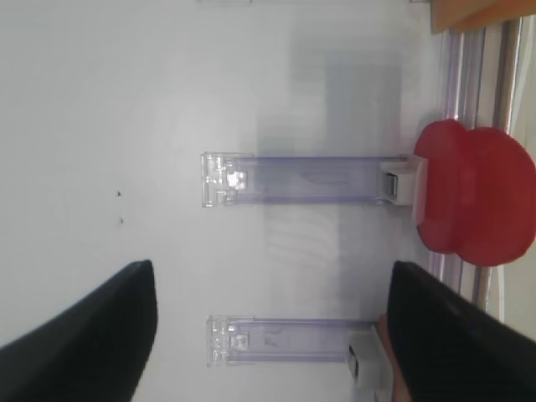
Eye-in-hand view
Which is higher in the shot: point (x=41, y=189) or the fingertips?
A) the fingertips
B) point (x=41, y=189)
B
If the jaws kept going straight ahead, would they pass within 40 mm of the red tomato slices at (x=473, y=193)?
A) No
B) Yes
A
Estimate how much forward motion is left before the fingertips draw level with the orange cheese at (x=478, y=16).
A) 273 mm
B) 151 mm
B
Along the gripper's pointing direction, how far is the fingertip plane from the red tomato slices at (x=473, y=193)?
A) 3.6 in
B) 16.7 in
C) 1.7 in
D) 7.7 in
A
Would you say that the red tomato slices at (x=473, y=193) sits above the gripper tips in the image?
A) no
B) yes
B
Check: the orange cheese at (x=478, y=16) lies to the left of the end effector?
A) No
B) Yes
A
